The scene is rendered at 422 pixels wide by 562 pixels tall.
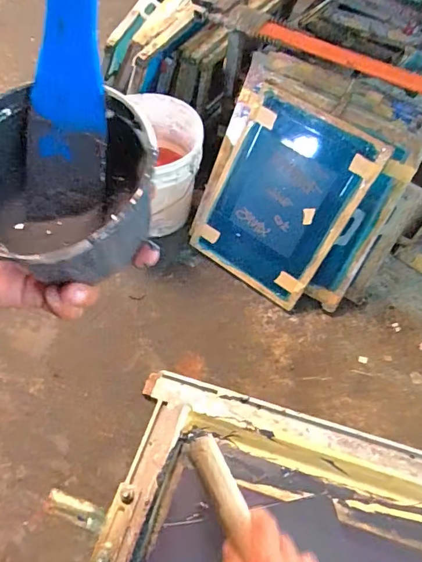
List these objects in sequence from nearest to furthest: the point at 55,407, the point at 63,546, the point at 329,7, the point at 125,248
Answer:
the point at 125,248 < the point at 63,546 < the point at 55,407 < the point at 329,7

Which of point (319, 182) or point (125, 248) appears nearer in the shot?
point (125, 248)

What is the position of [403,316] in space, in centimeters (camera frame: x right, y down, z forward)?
(63.4, 11.6, 146.4)

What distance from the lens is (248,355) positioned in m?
1.369

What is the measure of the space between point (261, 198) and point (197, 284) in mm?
355

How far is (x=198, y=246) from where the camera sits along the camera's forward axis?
153.8 centimetres

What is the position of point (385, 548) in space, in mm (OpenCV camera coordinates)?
(190, 292, 484)

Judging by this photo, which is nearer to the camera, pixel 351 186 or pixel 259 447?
pixel 259 447

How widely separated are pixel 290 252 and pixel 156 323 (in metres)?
0.485

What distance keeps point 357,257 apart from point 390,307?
0.841ft

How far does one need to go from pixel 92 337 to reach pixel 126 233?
3.886 ft

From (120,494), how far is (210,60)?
152.1 centimetres

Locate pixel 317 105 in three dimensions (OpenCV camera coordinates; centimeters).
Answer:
(30.1, -49.9, 126.1)

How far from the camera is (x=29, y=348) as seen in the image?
1.342 m

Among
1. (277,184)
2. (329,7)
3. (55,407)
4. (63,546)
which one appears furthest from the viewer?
(329,7)

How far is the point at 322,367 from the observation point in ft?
4.412

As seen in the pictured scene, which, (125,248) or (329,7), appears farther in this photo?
(329,7)

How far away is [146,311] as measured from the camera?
144.6 centimetres

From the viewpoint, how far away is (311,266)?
4.503ft

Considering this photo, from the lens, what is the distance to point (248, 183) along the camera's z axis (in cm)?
144.7

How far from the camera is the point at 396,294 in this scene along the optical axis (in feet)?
4.953

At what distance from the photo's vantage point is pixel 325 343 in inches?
54.86
